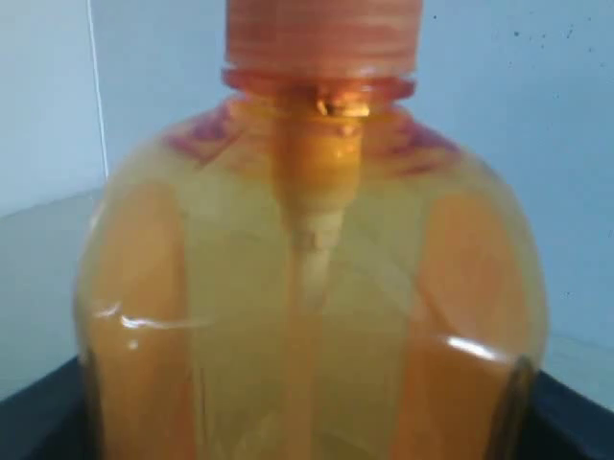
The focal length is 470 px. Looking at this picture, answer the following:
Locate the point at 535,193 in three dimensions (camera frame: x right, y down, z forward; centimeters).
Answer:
(21.4, -1.6, 44.4)

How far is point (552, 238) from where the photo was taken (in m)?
0.450

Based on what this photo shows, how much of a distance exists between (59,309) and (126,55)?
1.187ft

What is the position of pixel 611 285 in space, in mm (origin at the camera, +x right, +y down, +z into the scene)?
(280, 68, 438)

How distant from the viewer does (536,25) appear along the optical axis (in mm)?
400

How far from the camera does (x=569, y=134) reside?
0.414 metres

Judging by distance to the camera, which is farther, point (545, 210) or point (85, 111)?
point (85, 111)

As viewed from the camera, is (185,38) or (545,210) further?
(185,38)

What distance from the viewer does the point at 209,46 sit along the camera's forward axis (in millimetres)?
579

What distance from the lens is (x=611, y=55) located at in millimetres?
380

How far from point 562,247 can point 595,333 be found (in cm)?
9.3

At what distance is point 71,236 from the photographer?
620mm

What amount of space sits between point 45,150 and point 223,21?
32.4 centimetres

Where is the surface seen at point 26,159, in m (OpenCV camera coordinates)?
(-0.384, -0.070, 0.656)

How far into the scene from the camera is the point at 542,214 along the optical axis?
1.469 ft

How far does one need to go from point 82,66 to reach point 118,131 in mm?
102

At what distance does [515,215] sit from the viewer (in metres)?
0.459

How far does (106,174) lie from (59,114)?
0.376ft

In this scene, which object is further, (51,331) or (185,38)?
(185,38)

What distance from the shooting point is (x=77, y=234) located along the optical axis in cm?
62.6

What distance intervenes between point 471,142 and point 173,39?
1.281ft
